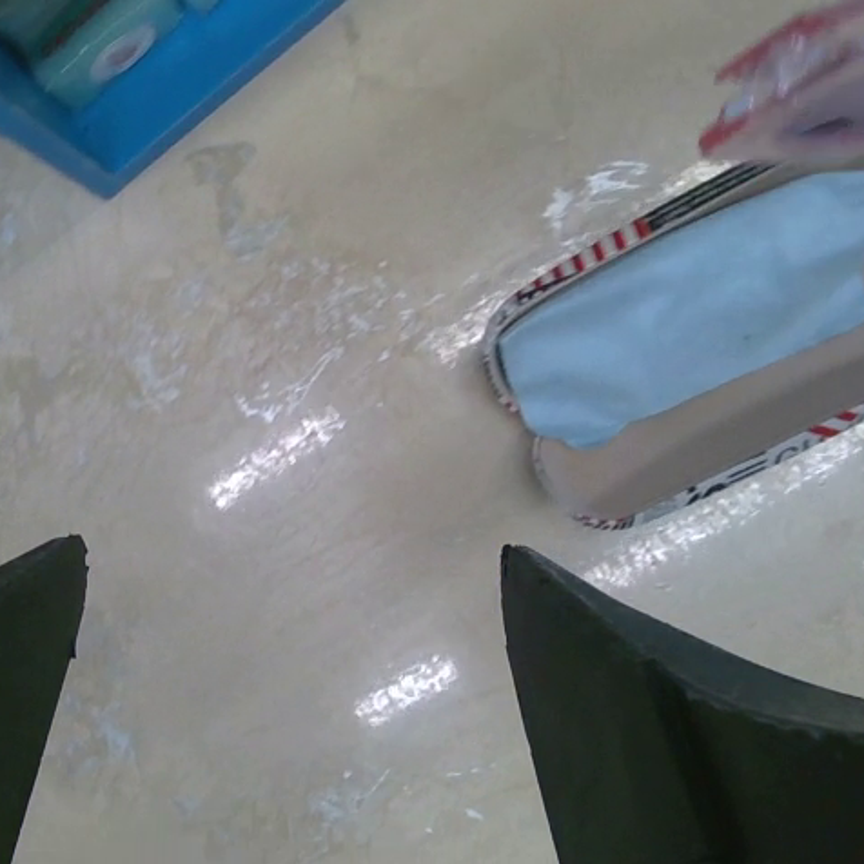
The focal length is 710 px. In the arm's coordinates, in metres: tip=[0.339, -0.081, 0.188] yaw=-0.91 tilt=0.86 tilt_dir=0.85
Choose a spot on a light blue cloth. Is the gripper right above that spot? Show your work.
Light blue cloth: at (759, 282)
Where the gripper would land: (387, 496)
Gap right in the picture ≈ 0.145 m
Gap up in the picture ≈ 0.086 m
Picture right, in the arm's axes = (cos(yaw), sin(yaw)) = (cos(-0.91), sin(-0.91)) = (0.614, -0.790)
Picture up, in the arm's axes = (-sin(yaw), cos(yaw)) = (0.790, 0.614)
Move = gap right * picture right + gap up * picture up = 0.145 * (0.614, -0.790) + 0.086 * (0.790, 0.614) = (0.157, -0.062) m
Target = tip + move = (0.339, -0.081) + (0.157, -0.062) = (0.496, -0.143) m
Length of the move = sqrt(0.157^2 + (-0.062)^2) = 0.169 m
Lined up (within 0.02 m)? 0.169 >= 0.02, so no
